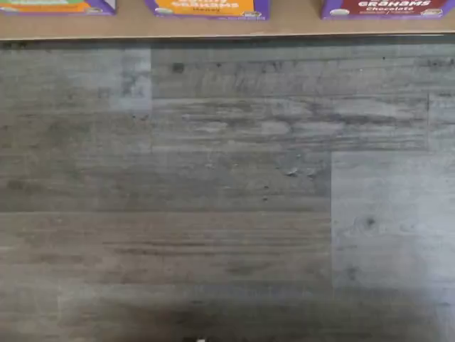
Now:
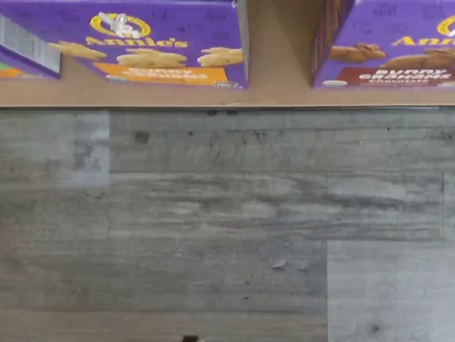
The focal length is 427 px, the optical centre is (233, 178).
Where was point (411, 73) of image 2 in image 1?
[398, 0]
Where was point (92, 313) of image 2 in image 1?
[140, 213]
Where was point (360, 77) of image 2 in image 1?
[359, 4]
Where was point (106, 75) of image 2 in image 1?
[156, 8]
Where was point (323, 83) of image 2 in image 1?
[330, 12]
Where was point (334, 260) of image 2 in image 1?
[337, 167]
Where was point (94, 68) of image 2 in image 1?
[149, 0]
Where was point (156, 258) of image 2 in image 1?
[191, 168]
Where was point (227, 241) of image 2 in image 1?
[250, 154]
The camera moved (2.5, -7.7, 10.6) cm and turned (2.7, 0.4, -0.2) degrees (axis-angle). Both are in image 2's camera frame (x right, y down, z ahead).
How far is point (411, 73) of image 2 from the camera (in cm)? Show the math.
Match in image 1: (398, 0)
Lens distortion: small
Without the rotation = (398, 0) rotated by (-2.7, -0.4, 0.2) degrees = (392, 24)
Parallax in y = 24 − 73 = -49 px
Pixels from centre = 24 − 178 = -154 px
Depth = (focal length × move down − pixels from centre × move ahead) ÷ parallax = (427 × (-7.7) − (-154) × 10.6) ÷ (-49) = (-3287.9 − (-1632.4)) ÷ (-49) = -1655.5 ÷ (-49) = 33.8 cm
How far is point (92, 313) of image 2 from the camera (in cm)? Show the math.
Match in image 1: (140, 213)
Lens distortion: small
Without the rotation = (140, 213) rotated by (-2.7, -0.4, 0.2) degrees = (136, 233)
Parallax in y = 233 − 313 = -80 px
Pixels from centre = 233 − 178 = 55 px
Depth = (focal length × move down − pixels from centre × move ahead) ÷ parallax = (427 × (-7.7) − 55 × 10.6) ÷ (-80) = (-3287.9 − 583) ÷ (-80) = -3870.9 ÷ (-80) = 48.4 cm
